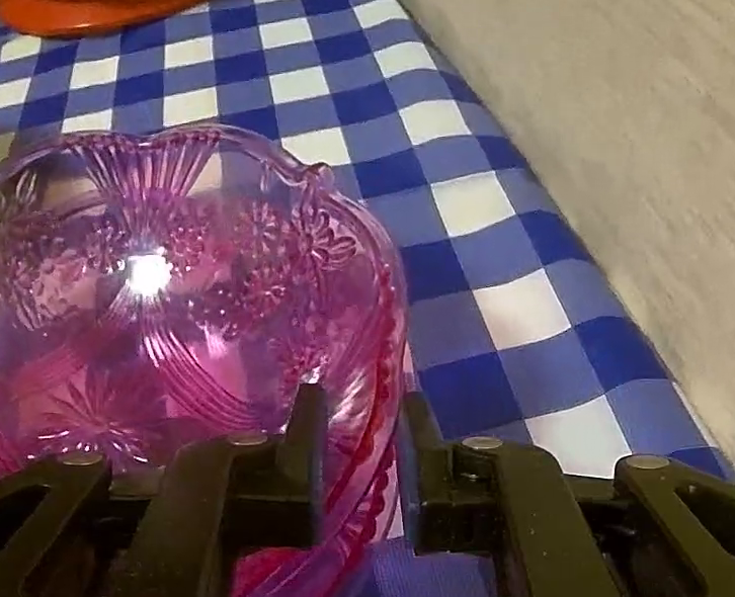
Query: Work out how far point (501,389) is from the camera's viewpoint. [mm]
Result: 245 millimetres.
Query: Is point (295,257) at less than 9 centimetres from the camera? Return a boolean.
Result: False
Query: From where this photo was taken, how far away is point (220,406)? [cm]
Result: Roughly 20.8 centimetres from the viewpoint.
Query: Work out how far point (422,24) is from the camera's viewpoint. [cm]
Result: The depth is 42.1 centimetres.
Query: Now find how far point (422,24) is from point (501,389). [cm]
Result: approx 25.8 centimetres
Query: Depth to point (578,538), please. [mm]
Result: About 73 millimetres.
